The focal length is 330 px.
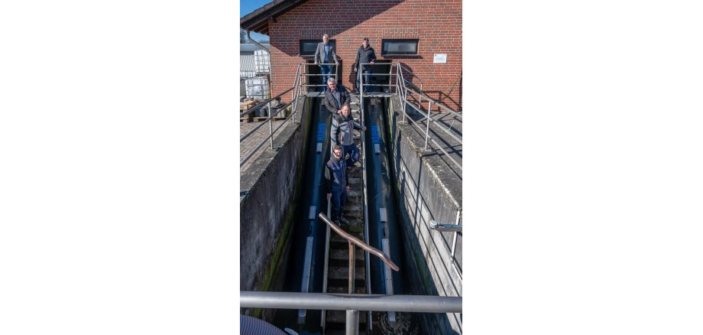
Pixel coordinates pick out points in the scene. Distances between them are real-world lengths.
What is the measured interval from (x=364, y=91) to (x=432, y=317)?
6735mm

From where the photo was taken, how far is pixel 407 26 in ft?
33.4

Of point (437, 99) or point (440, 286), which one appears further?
point (437, 99)

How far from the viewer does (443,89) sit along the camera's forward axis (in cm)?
1075

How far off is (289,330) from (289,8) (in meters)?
9.74

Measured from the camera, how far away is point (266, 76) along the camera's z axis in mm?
16656

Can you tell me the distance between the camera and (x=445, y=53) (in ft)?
34.3

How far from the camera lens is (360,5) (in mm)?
9953

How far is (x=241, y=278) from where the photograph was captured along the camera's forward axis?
11.4 ft

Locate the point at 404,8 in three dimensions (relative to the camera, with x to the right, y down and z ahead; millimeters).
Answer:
(1594, -4783, 10031)

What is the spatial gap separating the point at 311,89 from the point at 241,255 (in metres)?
7.54

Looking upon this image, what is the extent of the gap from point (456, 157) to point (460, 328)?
2746 millimetres

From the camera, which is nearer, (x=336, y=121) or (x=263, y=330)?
(x=263, y=330)

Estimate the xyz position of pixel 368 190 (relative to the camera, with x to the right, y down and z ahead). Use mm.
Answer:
(351, 460, 6824)

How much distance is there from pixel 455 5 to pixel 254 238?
940cm

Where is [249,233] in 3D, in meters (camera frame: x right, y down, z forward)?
(-1.15, 0.75, 3.78)

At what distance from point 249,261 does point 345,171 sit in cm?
233

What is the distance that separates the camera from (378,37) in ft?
33.5

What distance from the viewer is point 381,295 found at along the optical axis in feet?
4.46

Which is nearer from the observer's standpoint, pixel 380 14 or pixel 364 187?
pixel 364 187

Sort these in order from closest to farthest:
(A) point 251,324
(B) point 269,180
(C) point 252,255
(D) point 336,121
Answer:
(A) point 251,324 < (C) point 252,255 < (B) point 269,180 < (D) point 336,121

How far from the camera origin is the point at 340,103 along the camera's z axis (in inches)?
267

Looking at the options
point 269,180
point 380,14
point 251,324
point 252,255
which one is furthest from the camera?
point 380,14
